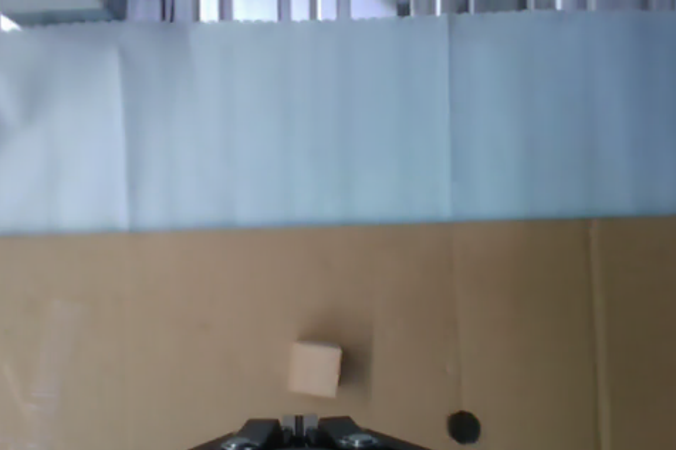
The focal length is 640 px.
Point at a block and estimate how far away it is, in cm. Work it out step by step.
Location: (314, 374)
Edge pixels: (312, 395), (317, 342)
Apparent size = sqrt((317 - 312)**2 + (395 - 342)**2) = 53 px
True size ~ 3.2 cm
Distance from the camera = focal length * true size / apparent size = 640 * 3.2 / 53 = 38.6 cm
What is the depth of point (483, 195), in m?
0.421
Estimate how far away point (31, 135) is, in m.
0.430
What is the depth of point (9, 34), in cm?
43.0
